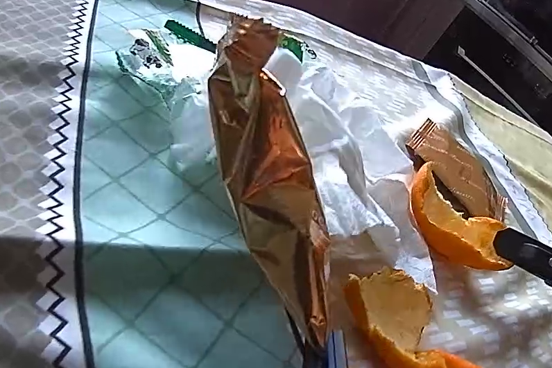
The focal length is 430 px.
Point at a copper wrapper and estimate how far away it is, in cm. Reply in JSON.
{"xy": [263, 156], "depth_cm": 10.7}
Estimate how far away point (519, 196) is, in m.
0.421
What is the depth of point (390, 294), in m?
0.195
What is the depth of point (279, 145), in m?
0.107
